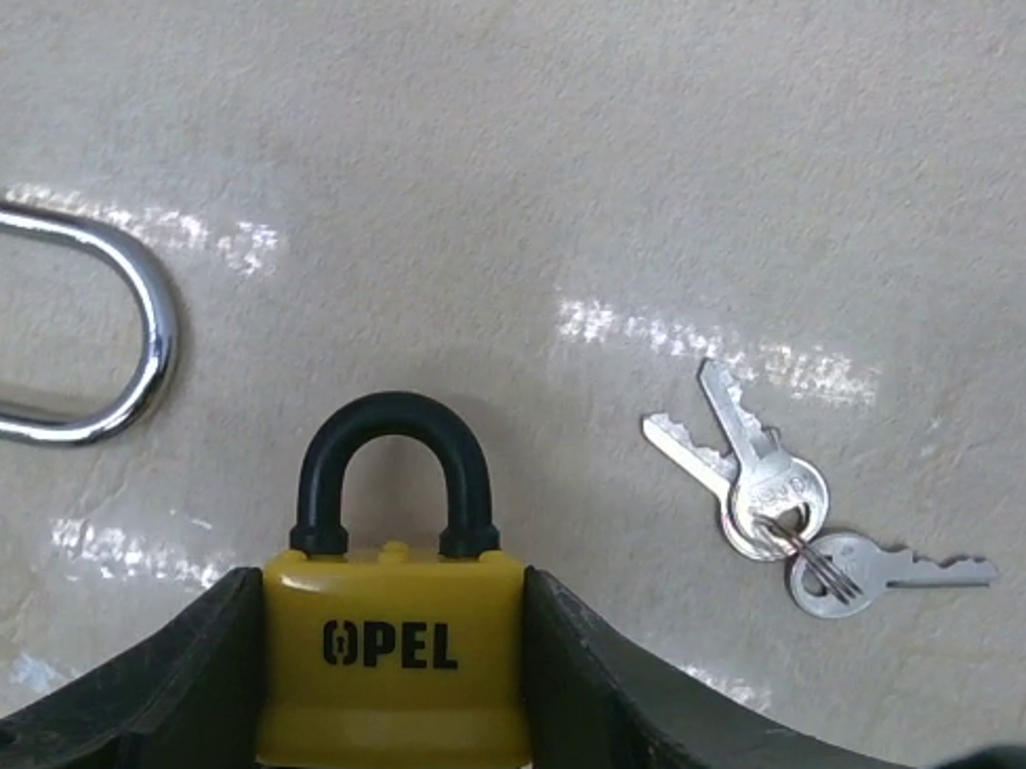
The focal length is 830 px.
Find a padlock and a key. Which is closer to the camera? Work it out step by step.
Padlock: pixel (394, 692), depth ≈ 13.2 cm
Key: pixel (875, 570), depth ≈ 16.4 cm
Depths: 13.2 < 16.4
Closer: padlock
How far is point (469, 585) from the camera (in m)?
0.133
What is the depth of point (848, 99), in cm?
14.8
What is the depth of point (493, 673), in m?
0.132
